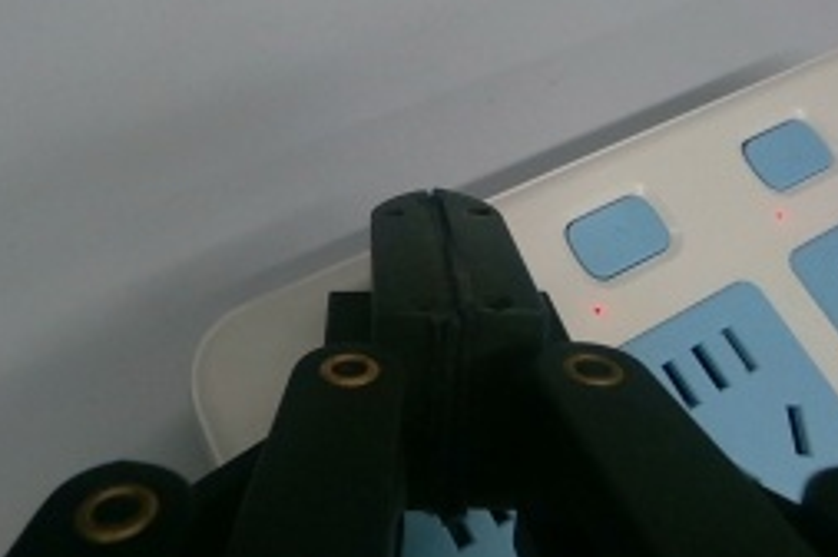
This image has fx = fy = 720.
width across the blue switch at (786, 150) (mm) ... 11
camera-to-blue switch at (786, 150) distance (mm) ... 134
